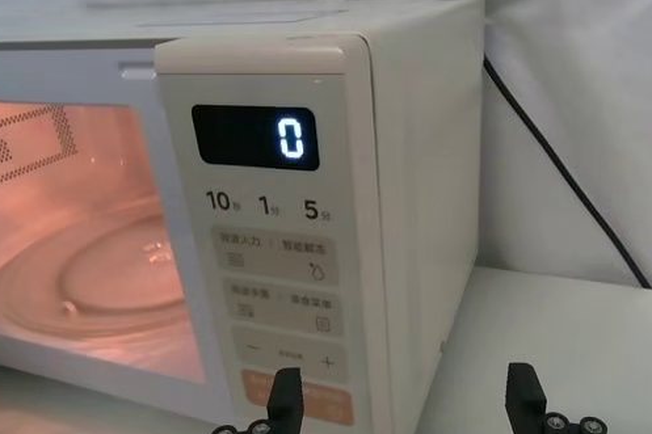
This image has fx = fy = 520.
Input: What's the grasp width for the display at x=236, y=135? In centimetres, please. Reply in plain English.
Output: 2.3 centimeters, roughly.
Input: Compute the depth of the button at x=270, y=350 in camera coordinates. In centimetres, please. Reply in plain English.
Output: Estimated at 24.0 centimeters.
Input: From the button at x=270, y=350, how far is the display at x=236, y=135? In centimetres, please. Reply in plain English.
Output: It's about 10.4 centimeters.
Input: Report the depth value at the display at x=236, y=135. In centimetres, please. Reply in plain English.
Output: It's about 19.6 centimeters away.
